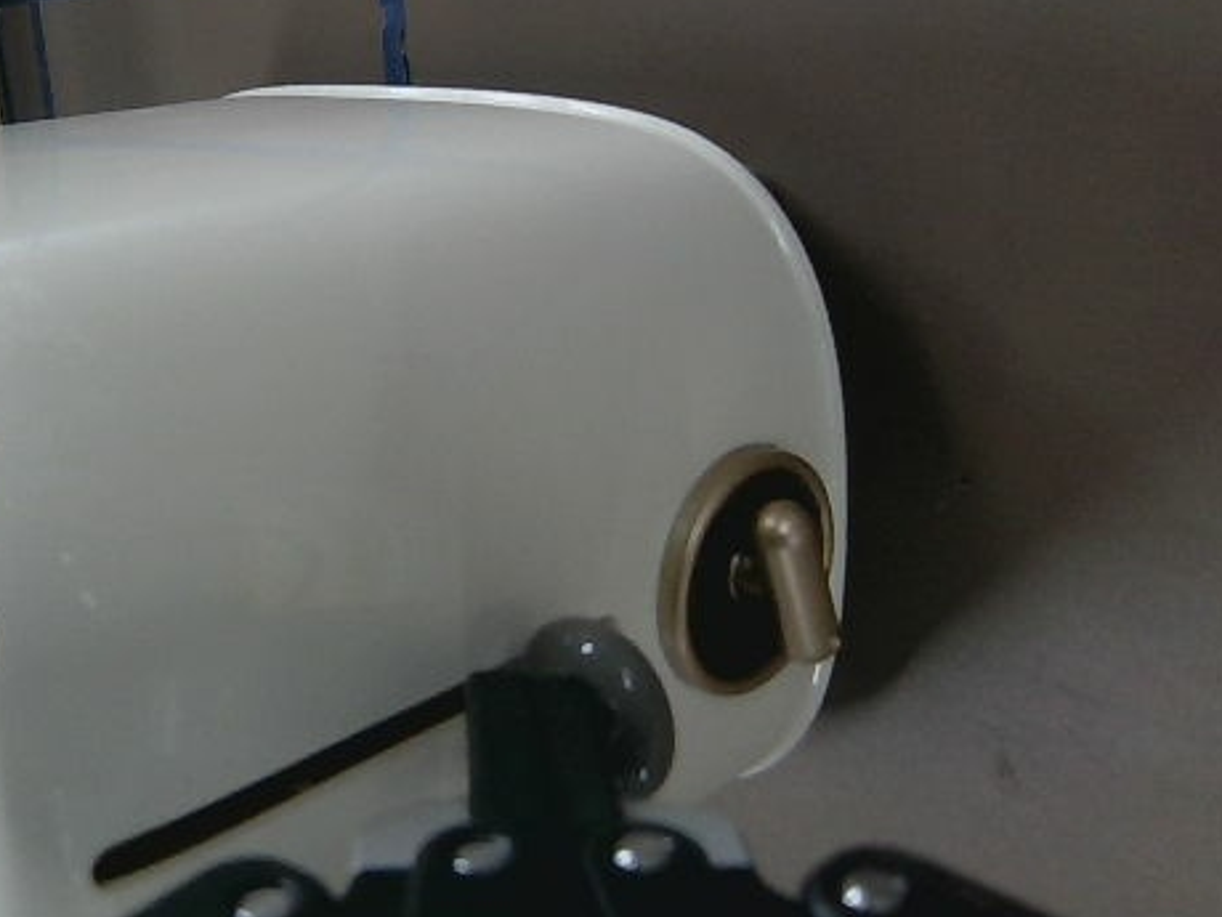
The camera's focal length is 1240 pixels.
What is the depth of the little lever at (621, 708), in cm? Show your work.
Physical span: about 2.4 cm
Endpoints: (550, 623), (669, 766)
Span in pixels = sqrt((669 - 550)^2 + (766 - 623)^2) = 186 px
Depth = focal length * physical span / span in pixels = 1240 * 2.4 / 186 = 16.0 cm
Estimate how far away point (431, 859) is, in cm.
11.3
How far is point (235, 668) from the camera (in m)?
0.145
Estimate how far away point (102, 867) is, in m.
0.138
